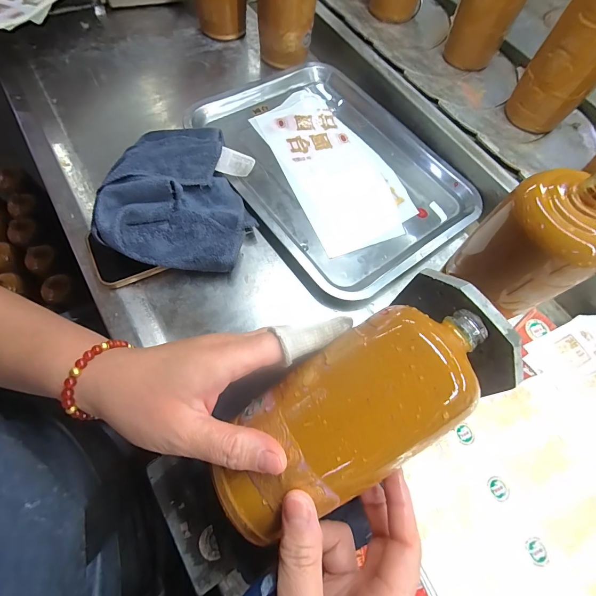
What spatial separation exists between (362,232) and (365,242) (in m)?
0.02

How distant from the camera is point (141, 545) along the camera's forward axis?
0.945 feet

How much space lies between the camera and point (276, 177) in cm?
42.7

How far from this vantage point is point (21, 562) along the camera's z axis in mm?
168

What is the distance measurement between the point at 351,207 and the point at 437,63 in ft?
1.05

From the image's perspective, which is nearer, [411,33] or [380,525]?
[380,525]

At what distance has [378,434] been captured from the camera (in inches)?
6.88

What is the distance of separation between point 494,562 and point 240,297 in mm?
317

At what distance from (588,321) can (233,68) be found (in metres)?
0.60

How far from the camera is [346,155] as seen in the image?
17.62 inches

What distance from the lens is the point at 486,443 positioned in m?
0.30

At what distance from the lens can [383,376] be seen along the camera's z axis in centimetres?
17.8

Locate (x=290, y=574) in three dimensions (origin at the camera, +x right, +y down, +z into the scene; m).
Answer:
(-0.004, 0.135, 0.157)

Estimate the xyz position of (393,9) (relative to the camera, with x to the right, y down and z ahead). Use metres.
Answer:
(0.164, -0.494, 0.551)

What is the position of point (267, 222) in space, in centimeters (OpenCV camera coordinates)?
(-3.5, -8.8, 37.2)

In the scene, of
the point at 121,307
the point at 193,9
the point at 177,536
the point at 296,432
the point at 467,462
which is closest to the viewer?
the point at 296,432

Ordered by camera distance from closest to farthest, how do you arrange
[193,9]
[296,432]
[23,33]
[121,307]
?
[296,432] < [121,307] < [23,33] < [193,9]

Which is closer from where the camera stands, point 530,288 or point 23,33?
point 530,288

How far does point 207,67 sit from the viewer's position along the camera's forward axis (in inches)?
20.07

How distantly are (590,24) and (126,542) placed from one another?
702 millimetres

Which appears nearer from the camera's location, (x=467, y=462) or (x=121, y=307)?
(x=467, y=462)

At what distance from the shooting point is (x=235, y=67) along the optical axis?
513mm

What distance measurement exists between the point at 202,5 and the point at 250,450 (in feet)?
2.07
